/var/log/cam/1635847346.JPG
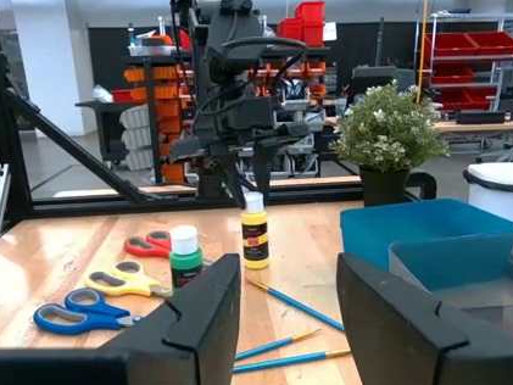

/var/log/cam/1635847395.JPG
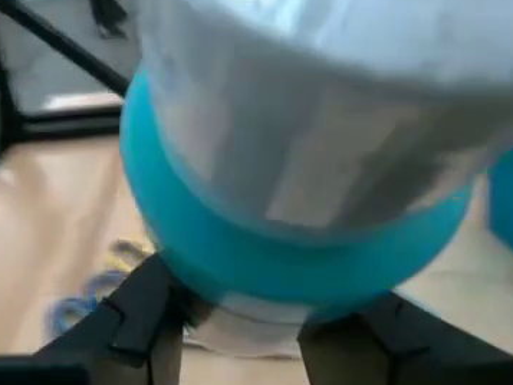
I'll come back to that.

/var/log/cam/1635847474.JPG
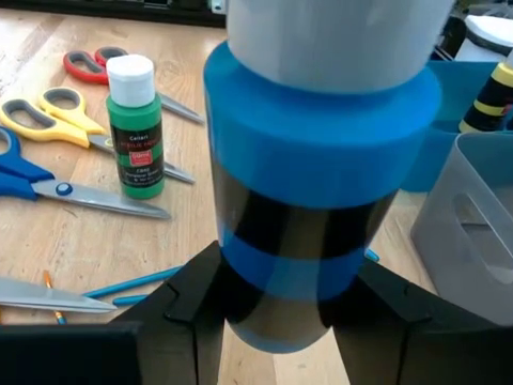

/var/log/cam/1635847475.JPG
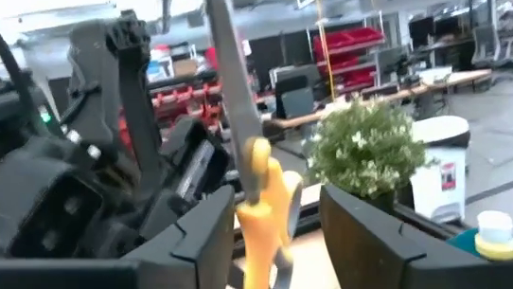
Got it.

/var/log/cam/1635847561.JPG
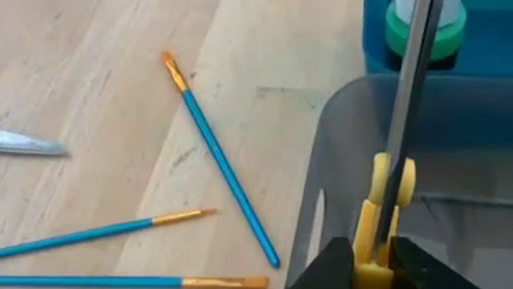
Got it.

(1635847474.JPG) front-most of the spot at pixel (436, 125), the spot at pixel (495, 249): spot at pixel (495, 249)
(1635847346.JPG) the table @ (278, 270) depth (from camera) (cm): 52.1
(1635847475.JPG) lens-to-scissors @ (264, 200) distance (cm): 12.4
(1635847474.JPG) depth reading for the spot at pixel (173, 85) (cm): 38.3
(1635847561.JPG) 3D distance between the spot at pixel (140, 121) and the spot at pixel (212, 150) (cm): 5.8
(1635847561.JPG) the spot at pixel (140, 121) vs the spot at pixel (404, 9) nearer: spot at pixel (404, 9)
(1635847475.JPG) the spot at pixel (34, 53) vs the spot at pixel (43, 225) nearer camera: spot at pixel (43, 225)
